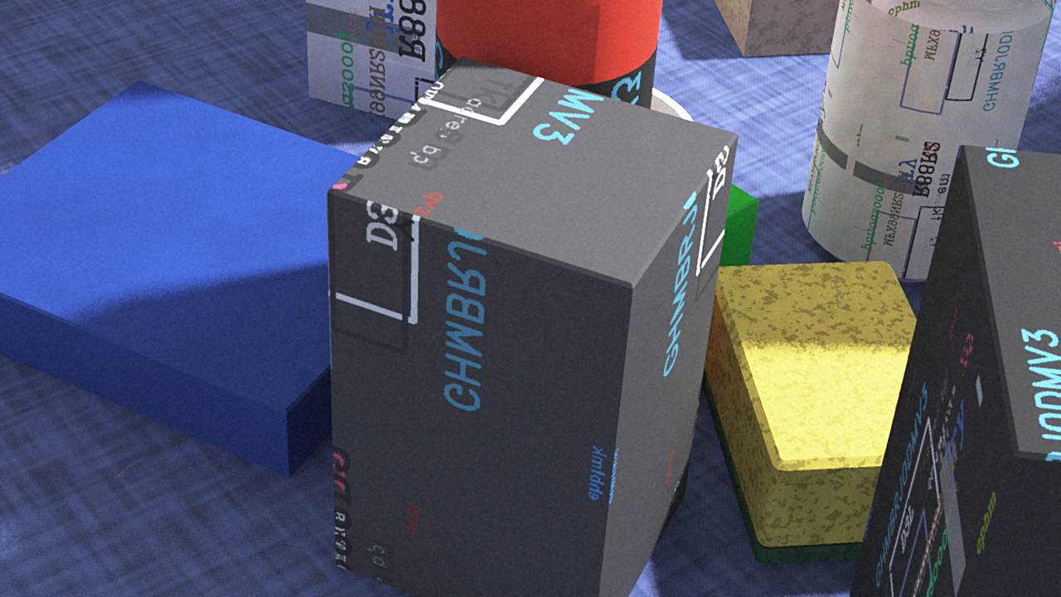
Query: Checking: how far is the box at pixel [520, 336] from my camera right now (centimeters)? Just the number.
Result: 38.8
Query: At what distance from the camera does the sponge at pixel [806, 399] appear (centimeters)? Just the number.
Result: 47.0
Query: How far does the camera sit from the spot at [121, 48] (centimeters)? Just the number.
Result: 67.0
Query: What's the depth of the spot at [423, 21] in this frame (centimeters)? Just the number.
Result: 60.9
Query: Where along the depth axis is the spot at [380, 428], counting from the camera (centimeters)? Just the number.
Result: 42.5
Query: Let me know the depth of the spot at [1030, 480]. Report lengths in centimeters. Just the number.
Result: 29.5
